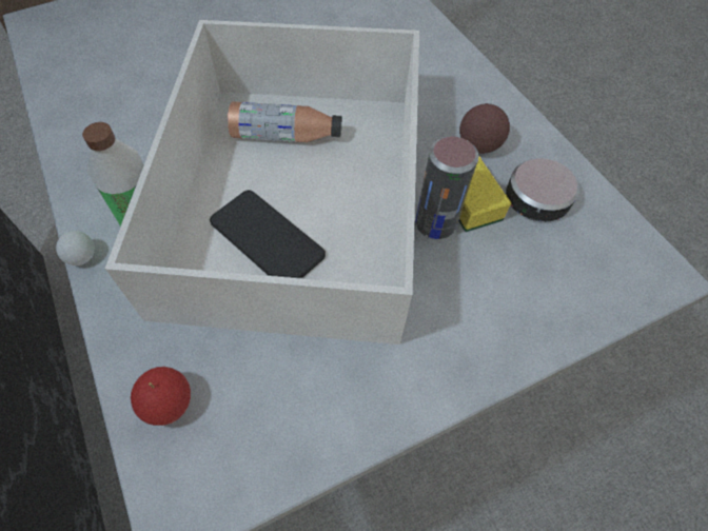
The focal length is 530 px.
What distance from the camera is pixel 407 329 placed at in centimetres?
61.1

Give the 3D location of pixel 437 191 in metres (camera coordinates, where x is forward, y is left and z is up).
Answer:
(0.596, -0.093, 0.083)

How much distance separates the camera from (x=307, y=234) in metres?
0.673

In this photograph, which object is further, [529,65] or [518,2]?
[518,2]

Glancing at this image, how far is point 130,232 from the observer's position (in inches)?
21.14

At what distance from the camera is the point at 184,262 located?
646 millimetres

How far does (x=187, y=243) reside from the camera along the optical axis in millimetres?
661

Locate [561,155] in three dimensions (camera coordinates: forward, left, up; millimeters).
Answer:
(756, -290, 155)

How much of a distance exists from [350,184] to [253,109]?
171mm

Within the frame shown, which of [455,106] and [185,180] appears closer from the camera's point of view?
[185,180]

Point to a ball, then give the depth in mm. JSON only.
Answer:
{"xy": [75, 248], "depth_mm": 613}

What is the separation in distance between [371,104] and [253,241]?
299 millimetres

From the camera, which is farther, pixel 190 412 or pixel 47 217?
pixel 47 217

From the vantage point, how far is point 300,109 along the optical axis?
2.365ft

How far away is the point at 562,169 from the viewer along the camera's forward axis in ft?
2.284

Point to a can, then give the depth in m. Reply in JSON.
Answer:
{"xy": [542, 190], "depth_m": 0.677}

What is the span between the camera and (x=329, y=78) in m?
0.773

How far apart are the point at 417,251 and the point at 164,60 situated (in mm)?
536

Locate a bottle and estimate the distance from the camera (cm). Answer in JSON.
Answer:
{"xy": [280, 122], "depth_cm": 71.7}

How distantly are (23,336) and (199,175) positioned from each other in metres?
0.648
